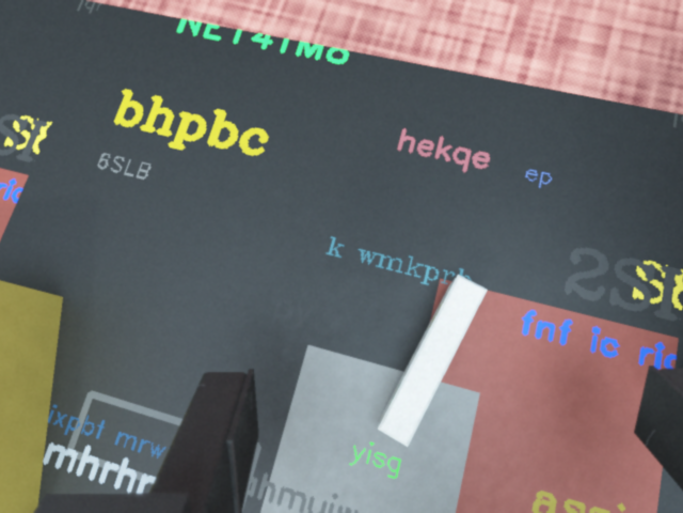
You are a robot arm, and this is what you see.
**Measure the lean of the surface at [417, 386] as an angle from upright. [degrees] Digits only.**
90

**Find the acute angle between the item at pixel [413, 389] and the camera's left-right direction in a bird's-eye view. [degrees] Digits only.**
61

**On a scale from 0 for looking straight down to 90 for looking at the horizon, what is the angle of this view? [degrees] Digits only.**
14

